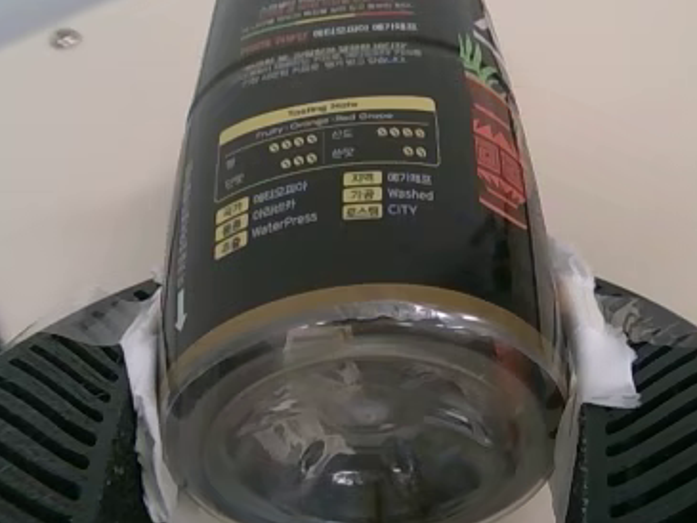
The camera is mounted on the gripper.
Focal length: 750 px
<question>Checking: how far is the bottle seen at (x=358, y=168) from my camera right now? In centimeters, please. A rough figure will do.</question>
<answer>10 cm</answer>
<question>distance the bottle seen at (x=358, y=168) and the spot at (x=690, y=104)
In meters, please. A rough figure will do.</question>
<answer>0.20 m</answer>
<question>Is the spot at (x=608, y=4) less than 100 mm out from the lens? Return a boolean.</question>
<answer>False</answer>
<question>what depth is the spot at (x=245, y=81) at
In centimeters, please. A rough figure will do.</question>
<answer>12 cm</answer>
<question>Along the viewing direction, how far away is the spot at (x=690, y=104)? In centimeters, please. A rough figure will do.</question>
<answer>25 cm</answer>
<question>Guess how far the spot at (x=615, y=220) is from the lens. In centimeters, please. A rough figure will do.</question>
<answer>22 cm</answer>
